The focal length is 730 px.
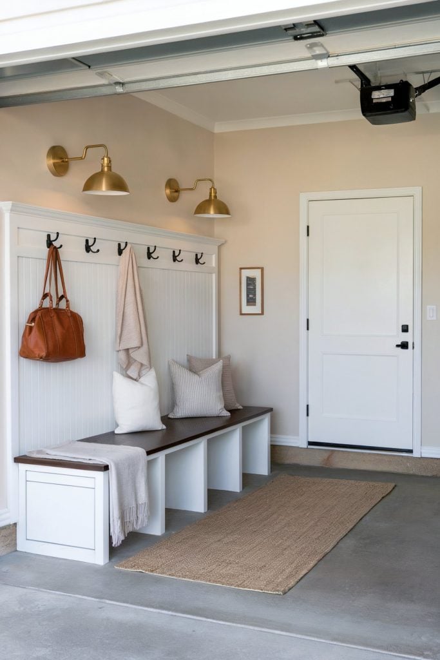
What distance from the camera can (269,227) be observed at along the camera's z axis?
620cm

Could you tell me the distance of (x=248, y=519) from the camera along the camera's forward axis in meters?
4.50

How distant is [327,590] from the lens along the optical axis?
3.39 metres

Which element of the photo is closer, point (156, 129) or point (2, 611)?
point (2, 611)

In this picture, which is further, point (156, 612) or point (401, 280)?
point (401, 280)

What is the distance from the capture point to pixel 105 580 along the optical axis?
138 inches

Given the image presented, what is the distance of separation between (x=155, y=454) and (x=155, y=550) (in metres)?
0.52

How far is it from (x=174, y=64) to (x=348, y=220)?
9.47ft

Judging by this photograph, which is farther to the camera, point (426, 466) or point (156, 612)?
point (426, 466)

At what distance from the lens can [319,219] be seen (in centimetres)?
600

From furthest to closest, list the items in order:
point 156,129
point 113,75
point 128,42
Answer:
point 156,129, point 113,75, point 128,42

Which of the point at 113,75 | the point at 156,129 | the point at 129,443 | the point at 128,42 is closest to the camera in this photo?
the point at 128,42

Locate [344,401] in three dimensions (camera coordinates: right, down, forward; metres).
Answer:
(1.02, 0.59, 5.95)

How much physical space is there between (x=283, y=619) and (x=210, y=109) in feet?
13.4

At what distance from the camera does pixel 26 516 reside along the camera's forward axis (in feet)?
12.8

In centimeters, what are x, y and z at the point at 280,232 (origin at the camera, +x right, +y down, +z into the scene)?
(51, -82, 616)

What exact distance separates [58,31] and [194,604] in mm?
2444

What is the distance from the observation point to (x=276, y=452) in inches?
243

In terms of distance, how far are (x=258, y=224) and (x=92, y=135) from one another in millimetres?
2000

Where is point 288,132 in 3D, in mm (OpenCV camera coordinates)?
(576, -1650, 6094)

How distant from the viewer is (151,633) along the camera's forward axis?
9.68 feet

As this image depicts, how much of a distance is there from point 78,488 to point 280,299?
116 inches

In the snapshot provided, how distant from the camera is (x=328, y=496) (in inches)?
198
